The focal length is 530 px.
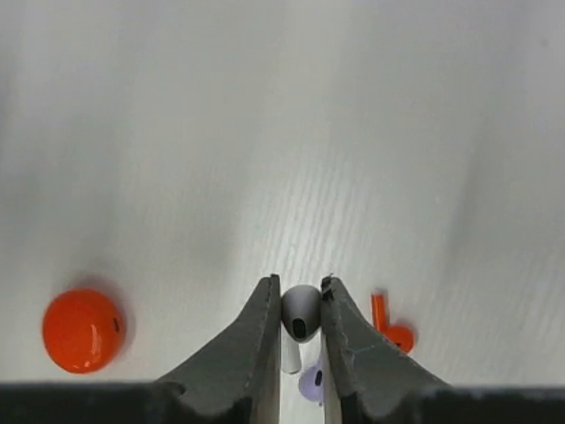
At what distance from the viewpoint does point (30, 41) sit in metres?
0.328

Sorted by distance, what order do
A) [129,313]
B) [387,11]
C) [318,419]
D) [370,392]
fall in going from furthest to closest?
[129,313]
[318,419]
[387,11]
[370,392]

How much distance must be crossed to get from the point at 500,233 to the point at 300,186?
0.320 feet

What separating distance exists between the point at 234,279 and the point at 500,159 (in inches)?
5.73

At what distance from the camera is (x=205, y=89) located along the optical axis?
285mm

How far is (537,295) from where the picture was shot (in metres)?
0.228

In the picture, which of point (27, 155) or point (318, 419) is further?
point (27, 155)

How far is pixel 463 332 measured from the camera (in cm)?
24.1

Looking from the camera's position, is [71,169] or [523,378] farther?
[71,169]

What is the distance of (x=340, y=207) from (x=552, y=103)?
105mm

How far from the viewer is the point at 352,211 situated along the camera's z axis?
10.16 inches

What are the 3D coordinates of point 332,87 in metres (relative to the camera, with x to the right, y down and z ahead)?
(0.024, -0.060, 0.260)

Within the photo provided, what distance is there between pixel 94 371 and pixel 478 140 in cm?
24.3

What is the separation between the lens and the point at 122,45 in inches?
11.95

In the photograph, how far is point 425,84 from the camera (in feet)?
0.797

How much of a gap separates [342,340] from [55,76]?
0.947ft

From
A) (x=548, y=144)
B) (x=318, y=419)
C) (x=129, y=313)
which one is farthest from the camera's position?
(x=129, y=313)

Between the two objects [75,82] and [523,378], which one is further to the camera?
[75,82]

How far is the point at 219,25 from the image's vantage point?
281 mm

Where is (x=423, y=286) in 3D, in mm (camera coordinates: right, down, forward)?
(67, 35, 247)

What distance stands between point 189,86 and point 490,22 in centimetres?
15.4

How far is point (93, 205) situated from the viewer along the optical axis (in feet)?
1.035

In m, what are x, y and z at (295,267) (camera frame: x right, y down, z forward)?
(0.007, 0.028, 0.270)
